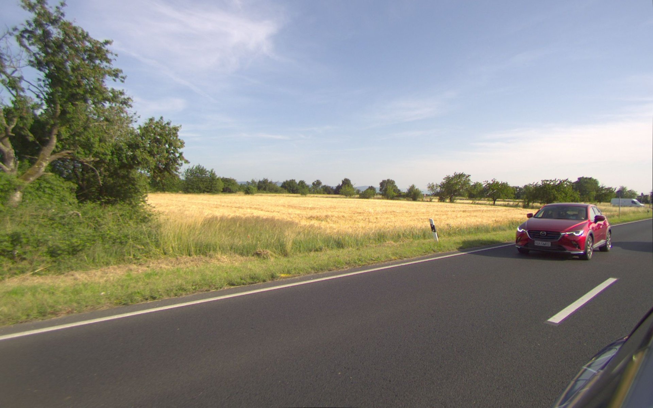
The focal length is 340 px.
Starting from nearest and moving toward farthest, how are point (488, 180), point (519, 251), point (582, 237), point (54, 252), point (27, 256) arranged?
point (27, 256) < point (54, 252) < point (582, 237) < point (519, 251) < point (488, 180)

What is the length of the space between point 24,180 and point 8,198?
1.32m

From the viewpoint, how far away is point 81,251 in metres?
8.02

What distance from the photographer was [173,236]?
31.1 ft

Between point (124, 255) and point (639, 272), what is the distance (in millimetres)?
11947

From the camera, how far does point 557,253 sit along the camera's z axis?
31.9ft

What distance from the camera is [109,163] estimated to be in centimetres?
1618

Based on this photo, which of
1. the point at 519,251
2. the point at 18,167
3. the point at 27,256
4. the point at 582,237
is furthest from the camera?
the point at 18,167

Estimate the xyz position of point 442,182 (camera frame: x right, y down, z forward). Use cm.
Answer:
(2756, -394, 7750)

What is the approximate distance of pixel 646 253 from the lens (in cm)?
999

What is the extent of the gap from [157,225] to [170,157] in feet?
23.4

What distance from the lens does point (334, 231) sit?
13.7 meters

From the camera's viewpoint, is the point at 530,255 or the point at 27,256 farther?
the point at 530,255

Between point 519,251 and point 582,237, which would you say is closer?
point 582,237

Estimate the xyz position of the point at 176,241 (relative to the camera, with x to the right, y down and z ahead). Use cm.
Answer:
(-420, 114, 975)

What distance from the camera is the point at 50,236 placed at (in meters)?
8.24

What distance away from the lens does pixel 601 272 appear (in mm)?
7278

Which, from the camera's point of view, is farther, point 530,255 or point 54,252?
point 530,255

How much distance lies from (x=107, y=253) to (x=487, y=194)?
226 feet

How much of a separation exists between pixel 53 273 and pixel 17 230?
4.04 ft

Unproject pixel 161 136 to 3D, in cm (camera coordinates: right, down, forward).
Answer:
(-808, -307, 1698)

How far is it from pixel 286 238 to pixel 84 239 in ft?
18.4

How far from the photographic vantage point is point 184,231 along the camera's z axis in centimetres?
1022
